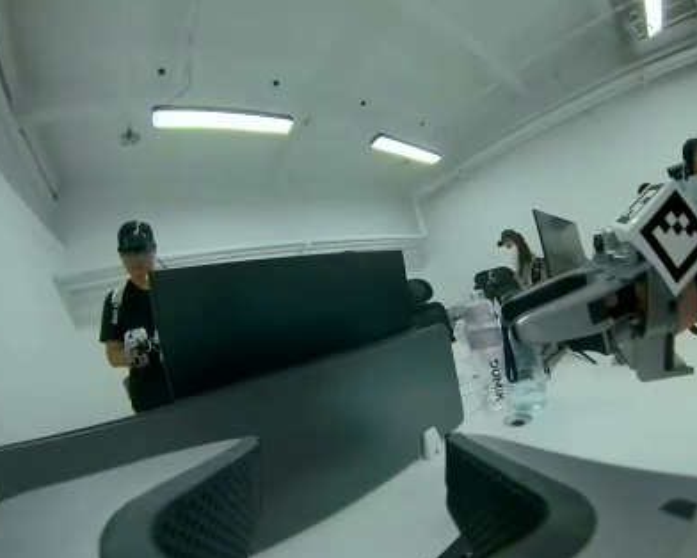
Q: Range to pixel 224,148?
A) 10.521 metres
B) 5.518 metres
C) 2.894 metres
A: C
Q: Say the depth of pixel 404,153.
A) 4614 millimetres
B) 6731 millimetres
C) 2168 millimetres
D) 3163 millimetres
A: D
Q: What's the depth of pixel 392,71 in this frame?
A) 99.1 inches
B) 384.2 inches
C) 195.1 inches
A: A
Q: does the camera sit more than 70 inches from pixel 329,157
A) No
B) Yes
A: B
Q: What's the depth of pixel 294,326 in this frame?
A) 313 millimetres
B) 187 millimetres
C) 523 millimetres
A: C
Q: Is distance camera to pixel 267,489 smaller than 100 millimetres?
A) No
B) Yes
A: A
